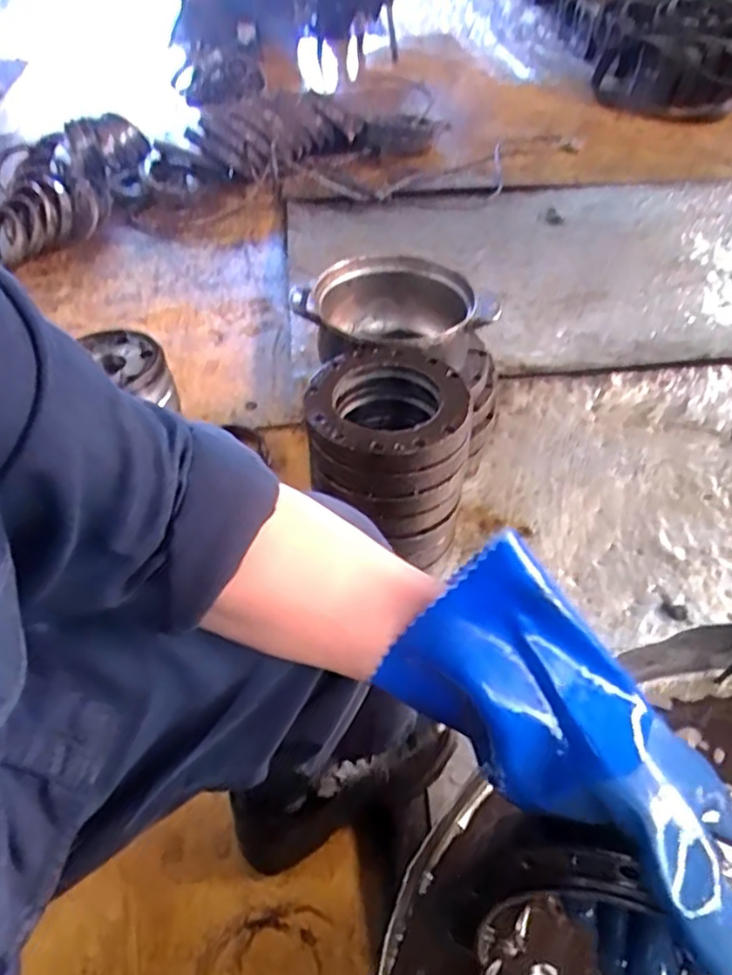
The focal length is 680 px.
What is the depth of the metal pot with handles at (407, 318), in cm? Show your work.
Opposite edges: (290, 302), (501, 314)
Actual size ≈ 31.7 cm
Size in the image = √((501 − 290)² + (314 − 302)²) = 211 px
Distance from the camera = focal length × actual size / size in the image = 680 × 31.7 / 211 = 102.2 cm
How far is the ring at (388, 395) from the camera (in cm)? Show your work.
Opposite edges: (303, 402), (472, 402)
Actual size ≈ 20.7 cm
Size in the image = 472 − 303 = 169 px
Distance from the camera = focal length × actual size / size in the image = 680 × 20.7 / 169 = 83.3 cm
